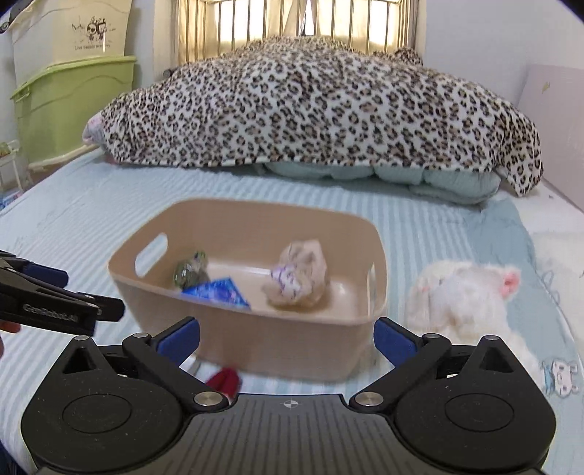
Pick the farther one: the beige basket at (255, 339) or the balled beige cloth at (299, 277).
The balled beige cloth.

Pick the farther one: the leopard-print blanket at (321, 106) or the small green packet at (189, 270).
The leopard-print blanket.

Pick the farther one: the white plush toy at (471, 296) or the blue tissue pack at (217, 290).
The blue tissue pack.

Pick the farther one: the spot at (316, 30) or the spot at (456, 209).
The spot at (316, 30).

Pick the farther one: the spot at (172, 54) or the spot at (255, 154).
The spot at (172, 54).

Pick the farther one: the spot at (141, 166) or the spot at (347, 150).
The spot at (141, 166).

What distance is the spot at (86, 196) from the camera at? Use millimeters.
620 millimetres.

Give an estimate of the distance between the beige basket at (255, 339) and the white plush toy at (471, 296). Use millimeters.
206 millimetres.

